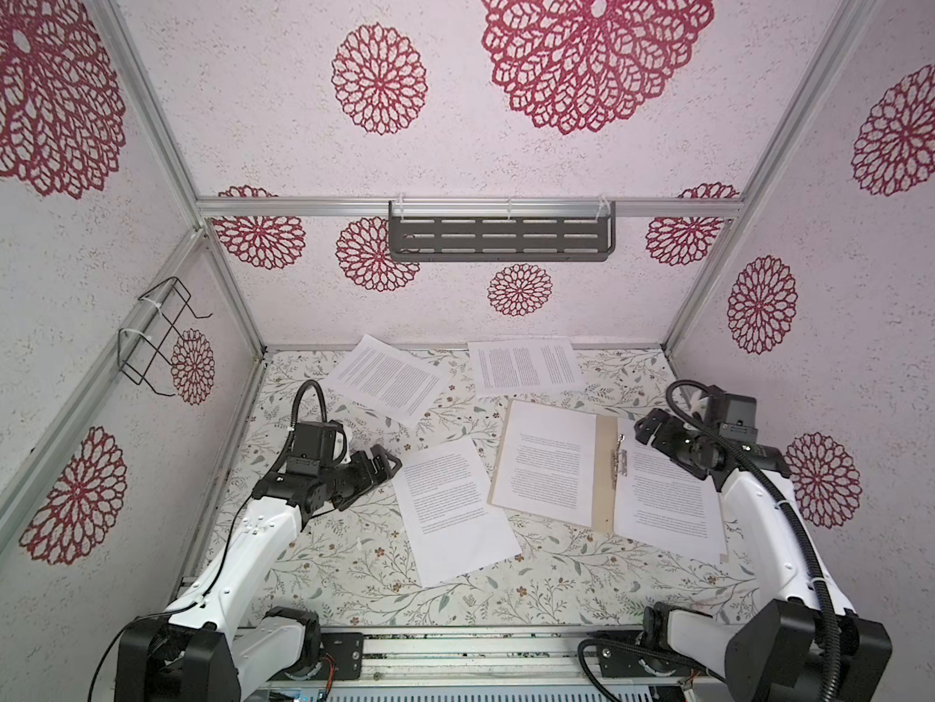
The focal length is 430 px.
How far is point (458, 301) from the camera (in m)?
1.166
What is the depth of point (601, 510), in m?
0.923
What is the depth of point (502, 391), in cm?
114.3
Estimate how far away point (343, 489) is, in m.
0.709
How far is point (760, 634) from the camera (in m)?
0.421
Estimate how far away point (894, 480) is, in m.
0.663
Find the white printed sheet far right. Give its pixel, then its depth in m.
(499, 367), 1.191 m
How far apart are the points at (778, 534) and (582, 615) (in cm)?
43.4
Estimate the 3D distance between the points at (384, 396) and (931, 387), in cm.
98.8
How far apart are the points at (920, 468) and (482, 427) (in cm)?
73.9
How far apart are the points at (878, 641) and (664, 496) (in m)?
0.572
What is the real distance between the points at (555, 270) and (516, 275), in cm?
9.9
